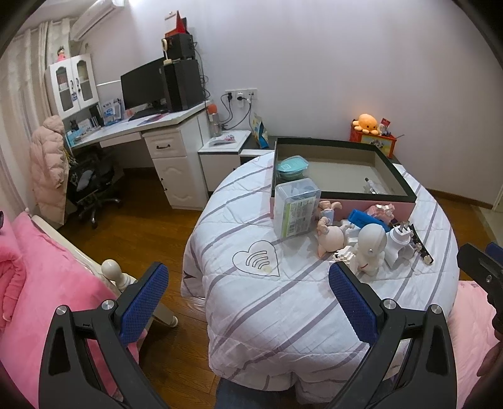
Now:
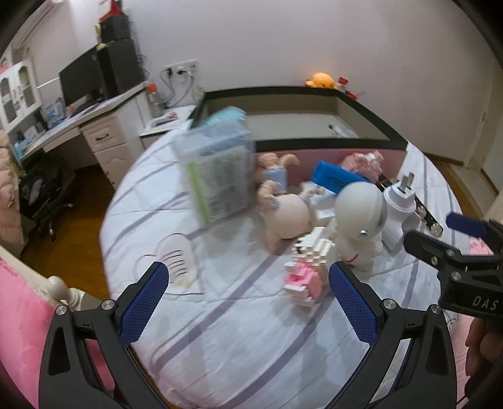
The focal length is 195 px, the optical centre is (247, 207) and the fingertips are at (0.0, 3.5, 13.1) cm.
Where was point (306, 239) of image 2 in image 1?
[340, 251]
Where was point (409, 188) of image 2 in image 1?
[406, 229]
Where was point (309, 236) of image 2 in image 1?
[342, 250]
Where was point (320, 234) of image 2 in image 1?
[348, 249]
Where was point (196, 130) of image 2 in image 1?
[291, 183]
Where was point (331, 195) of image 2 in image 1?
[357, 229]
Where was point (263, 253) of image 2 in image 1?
[315, 258]
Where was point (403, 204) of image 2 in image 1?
[400, 239]
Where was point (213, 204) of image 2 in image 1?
[291, 227]
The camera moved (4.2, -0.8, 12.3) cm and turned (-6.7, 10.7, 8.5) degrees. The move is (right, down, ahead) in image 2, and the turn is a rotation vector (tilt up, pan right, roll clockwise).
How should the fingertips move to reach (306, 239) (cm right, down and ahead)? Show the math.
In image 1: (340, 251)
Lens distortion: too large to triangulate
Depth ≈ 13.3 cm
Right of the camera ≈ 4.2 cm
Down from the camera ≈ 2.3 cm
Offset = (right, down, depth) - fingertips = (4.2, 2.3, 13.3) - (0.0, 3.5, 13.1) = (4.2, -1.2, 0.2) cm
If I closed now, would that point be between the fingertips? maybe
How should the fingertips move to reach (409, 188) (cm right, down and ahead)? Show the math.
In image 1: (406, 229)
Lens distortion: too large to triangulate
Depth ≈ 13.5 cm
Right of the camera ≈ 15.3 cm
Down from the camera ≈ -1.7 cm
Offset = (right, down, depth) - fingertips = (15.3, -1.7, 13.5) - (0.0, 3.5, 13.1) = (15.3, -5.2, 0.4) cm
If I closed now, would that point be between the fingertips? no
